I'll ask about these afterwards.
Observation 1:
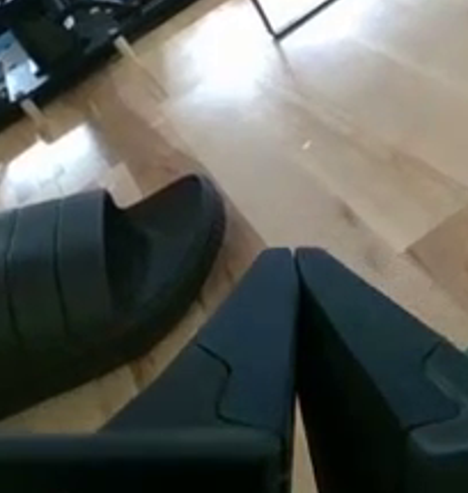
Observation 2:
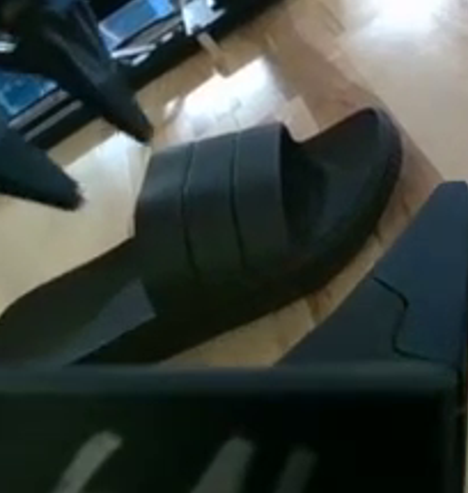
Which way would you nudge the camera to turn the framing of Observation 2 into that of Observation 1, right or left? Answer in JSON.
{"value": "right"}
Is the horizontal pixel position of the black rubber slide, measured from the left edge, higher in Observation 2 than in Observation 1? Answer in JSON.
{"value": "yes"}
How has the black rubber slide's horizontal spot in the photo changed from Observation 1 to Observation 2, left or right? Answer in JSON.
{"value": "right"}
